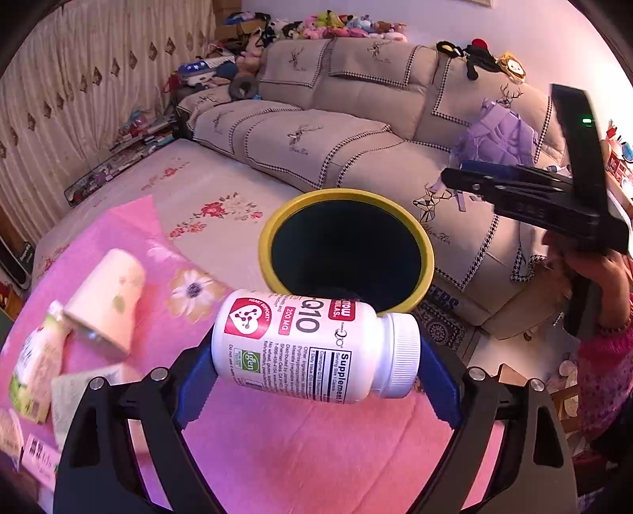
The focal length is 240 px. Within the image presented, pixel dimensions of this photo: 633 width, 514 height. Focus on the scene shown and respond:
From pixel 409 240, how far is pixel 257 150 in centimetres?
107.2

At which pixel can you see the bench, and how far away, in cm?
(277, 455), 13.7 cm

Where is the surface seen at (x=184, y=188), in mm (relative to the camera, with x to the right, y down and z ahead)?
(-775, -429, 1251)

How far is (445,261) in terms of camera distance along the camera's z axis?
740mm

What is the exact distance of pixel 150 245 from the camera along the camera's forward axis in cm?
25.4

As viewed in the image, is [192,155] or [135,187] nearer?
[135,187]

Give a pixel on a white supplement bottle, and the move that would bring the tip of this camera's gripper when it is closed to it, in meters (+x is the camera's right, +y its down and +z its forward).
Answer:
(313, 347), offset (0.000, -0.002, -0.043)

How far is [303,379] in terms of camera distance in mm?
87

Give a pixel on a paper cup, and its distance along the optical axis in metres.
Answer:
(107, 300), 0.147 metres

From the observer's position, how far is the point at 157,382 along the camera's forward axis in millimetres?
64

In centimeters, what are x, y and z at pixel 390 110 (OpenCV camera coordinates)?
(41.1, -81.5, 108.7)

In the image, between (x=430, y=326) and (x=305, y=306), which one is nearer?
(x=305, y=306)

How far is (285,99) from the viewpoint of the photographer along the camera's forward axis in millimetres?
1496

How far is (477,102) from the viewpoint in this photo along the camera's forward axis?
0.777 metres

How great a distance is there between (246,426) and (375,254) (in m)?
0.366

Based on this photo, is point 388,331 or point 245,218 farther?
point 245,218

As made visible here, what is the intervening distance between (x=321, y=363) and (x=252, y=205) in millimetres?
1115

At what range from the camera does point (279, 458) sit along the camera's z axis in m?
0.136

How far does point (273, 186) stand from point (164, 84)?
1919 millimetres

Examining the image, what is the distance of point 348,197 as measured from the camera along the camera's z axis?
402mm

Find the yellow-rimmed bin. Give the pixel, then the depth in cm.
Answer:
(425, 253), 31.4 cm
